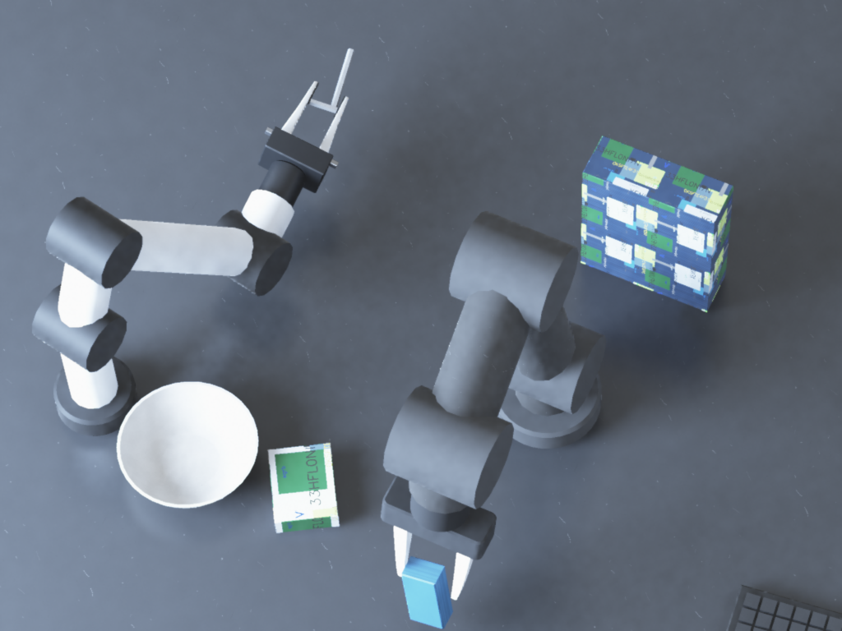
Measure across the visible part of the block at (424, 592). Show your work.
Real size ≈ 4.7 cm
Opposite edges: (406, 596), (448, 588)
Size in pixels = sqrt((448 - 406)^2 + (596 - 588)^2) = 43 px
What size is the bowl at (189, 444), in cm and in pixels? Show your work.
Real size ≈ 15.8 cm
Opposite edges: (117, 444), (256, 444)
Size in pixels = 256 - 117 = 139 px
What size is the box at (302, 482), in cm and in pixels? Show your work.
Real size ≈ 9.8 cm
Opposite edges: (298, 446), (307, 528)
Size in pixels = sqrt((307 - 298)^2 + (528 - 446)^2) = 82 px
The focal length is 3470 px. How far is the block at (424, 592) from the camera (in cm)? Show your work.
Distance = focal length * real size / size in pixels = 3470 * 4.7 / 43 = 379.3 cm
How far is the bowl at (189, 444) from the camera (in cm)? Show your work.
Distance = focal length * real size / size in pixels = 3470 * 15.8 / 139 = 394.4 cm
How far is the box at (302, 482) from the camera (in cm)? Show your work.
Distance = focal length * real size / size in pixels = 3470 * 9.8 / 82 = 414.7 cm
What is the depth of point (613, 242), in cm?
400.7
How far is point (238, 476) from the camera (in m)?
3.933
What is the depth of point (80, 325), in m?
3.818
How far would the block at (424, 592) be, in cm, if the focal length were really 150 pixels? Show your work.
Distance = focal length * real size / size in pixels = 150 * 4.7 / 43 = 16.4 cm
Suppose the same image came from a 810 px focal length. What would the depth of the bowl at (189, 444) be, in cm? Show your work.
Distance = focal length * real size / size in pixels = 810 * 15.8 / 139 = 92.1 cm
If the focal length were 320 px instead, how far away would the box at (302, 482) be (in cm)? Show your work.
Distance = focal length * real size / size in pixels = 320 * 9.8 / 82 = 38.2 cm
